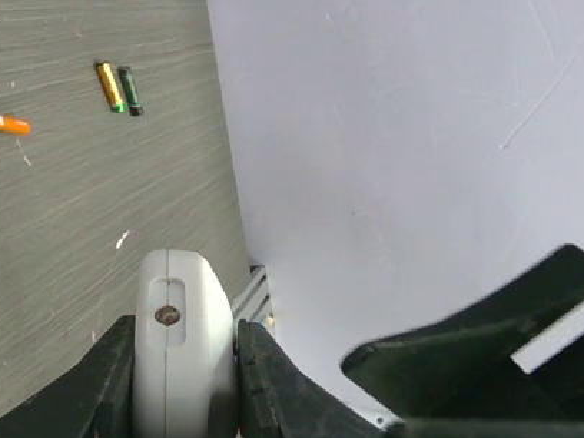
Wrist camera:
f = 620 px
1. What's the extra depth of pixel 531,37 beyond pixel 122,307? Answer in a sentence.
The distance from the camera to pixel 531,37 exceeds that to pixel 122,307 by 0.191 m.
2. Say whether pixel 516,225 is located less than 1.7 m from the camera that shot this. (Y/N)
Y
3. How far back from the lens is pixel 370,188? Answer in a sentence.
Relative to the camera, pixel 370,188 sits at a depth of 0.775 m.
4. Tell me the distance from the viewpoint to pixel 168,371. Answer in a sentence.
The camera is separated from pixel 168,371 by 0.108 m.
